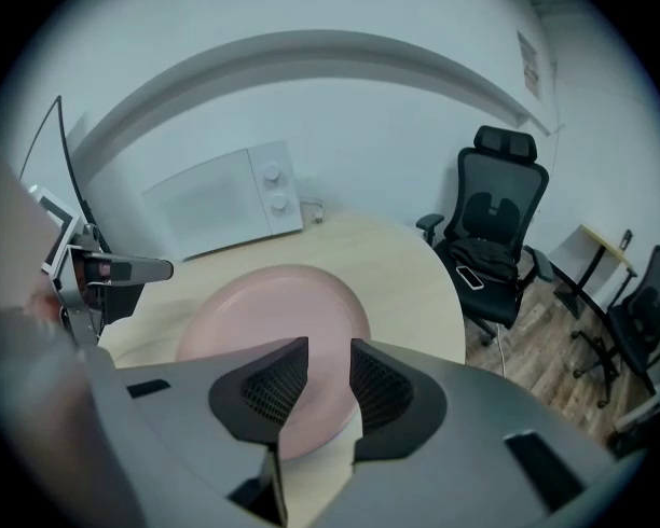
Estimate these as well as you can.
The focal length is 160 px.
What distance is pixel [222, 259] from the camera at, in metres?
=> That's 0.413 metres.
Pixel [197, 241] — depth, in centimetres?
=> Pixel [197, 241] sits about 40.5 centimetres away.
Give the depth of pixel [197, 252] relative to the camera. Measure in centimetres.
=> Somewhere near 42.1 centimetres.
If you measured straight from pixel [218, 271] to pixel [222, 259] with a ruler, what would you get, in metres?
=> That's roughly 0.055 metres.
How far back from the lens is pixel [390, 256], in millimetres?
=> It's roughly 339 millimetres from the lens.
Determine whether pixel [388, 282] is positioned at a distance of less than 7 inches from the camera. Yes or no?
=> No.
